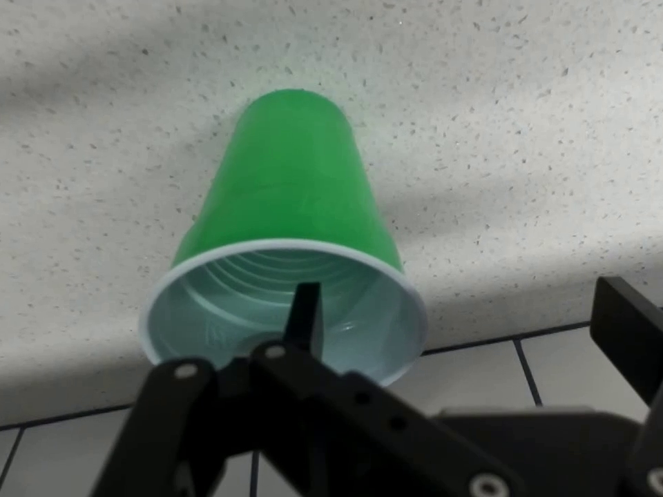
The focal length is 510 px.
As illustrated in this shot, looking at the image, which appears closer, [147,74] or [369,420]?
[369,420]

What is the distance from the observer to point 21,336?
370 millimetres

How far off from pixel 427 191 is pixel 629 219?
0.421 ft

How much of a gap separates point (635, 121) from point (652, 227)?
0.086 metres

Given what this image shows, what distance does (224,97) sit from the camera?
240 millimetres

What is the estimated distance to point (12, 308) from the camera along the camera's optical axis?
349 mm

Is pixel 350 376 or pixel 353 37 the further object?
pixel 353 37

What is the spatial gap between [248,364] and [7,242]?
0.828ft

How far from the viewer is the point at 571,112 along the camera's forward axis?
245mm

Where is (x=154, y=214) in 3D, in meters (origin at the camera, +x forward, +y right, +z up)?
(0.292, -0.099, 0.019)

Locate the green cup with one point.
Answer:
(293, 180)

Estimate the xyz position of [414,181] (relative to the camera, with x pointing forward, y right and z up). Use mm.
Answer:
(276, 46, 37)

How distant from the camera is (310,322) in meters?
0.133

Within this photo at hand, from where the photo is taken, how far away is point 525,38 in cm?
21.9

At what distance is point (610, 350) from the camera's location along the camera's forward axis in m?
0.143

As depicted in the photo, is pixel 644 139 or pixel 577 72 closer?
pixel 577 72

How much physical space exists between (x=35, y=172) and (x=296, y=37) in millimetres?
155

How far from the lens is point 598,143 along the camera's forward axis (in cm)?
25.8
